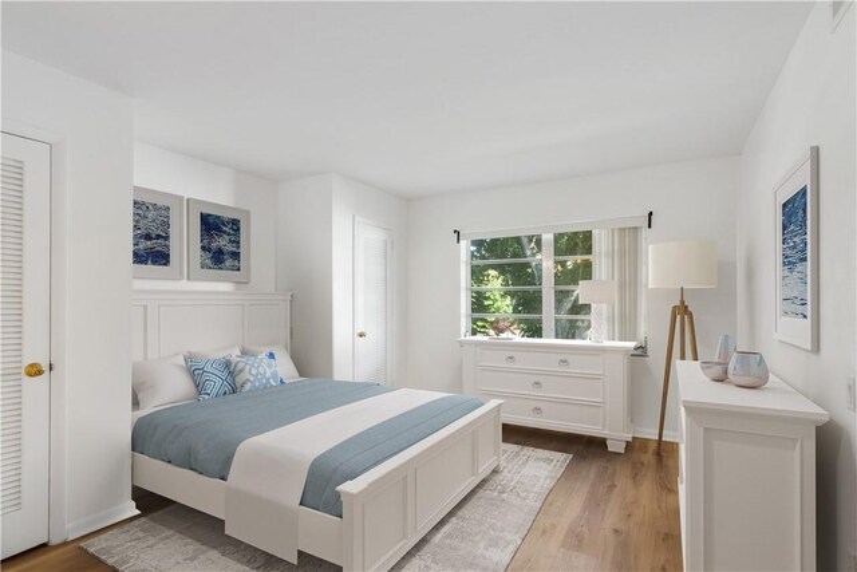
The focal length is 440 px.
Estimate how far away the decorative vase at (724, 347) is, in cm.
217.4
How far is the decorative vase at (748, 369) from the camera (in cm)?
187.2
